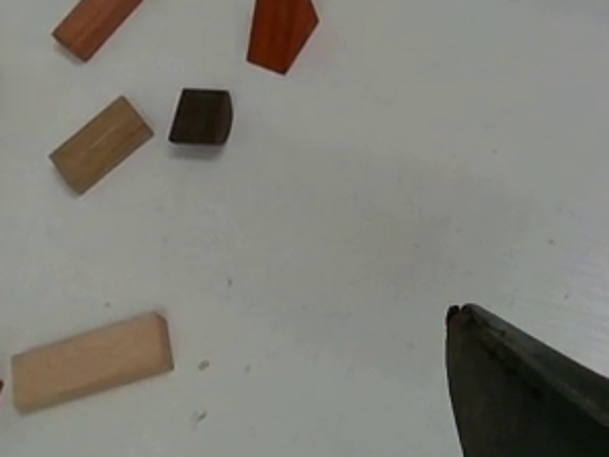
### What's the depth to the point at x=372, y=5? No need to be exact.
About 19 inches.

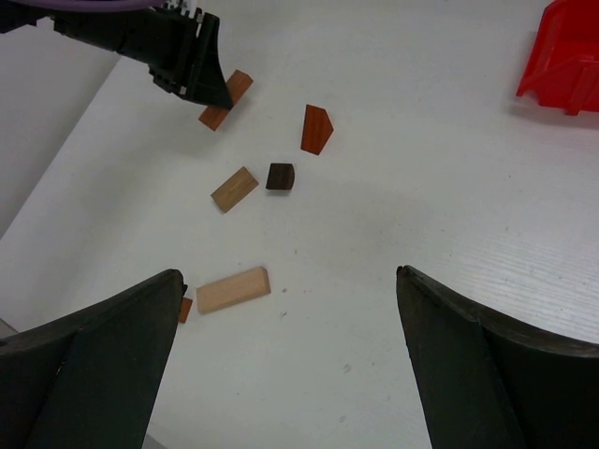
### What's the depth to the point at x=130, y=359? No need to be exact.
About 4 inches.

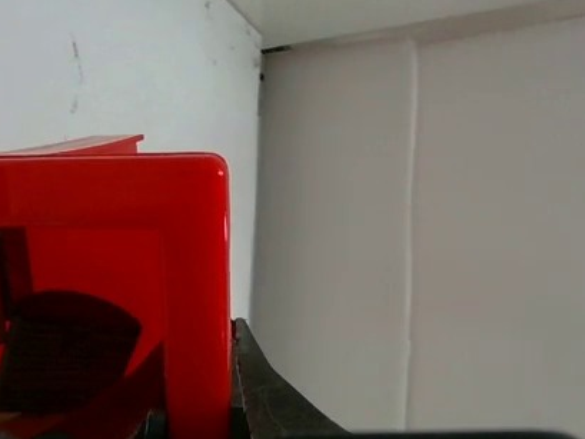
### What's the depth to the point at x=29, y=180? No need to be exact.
About 3 inches.

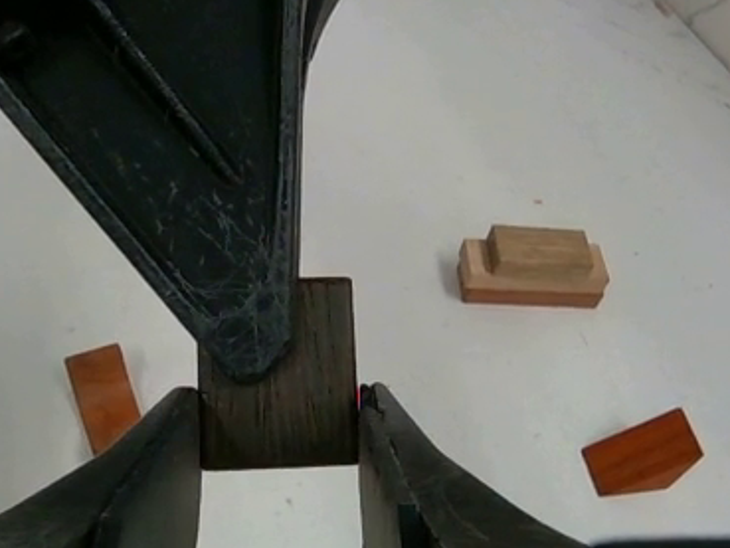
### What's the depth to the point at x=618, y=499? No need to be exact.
About 17 inches.

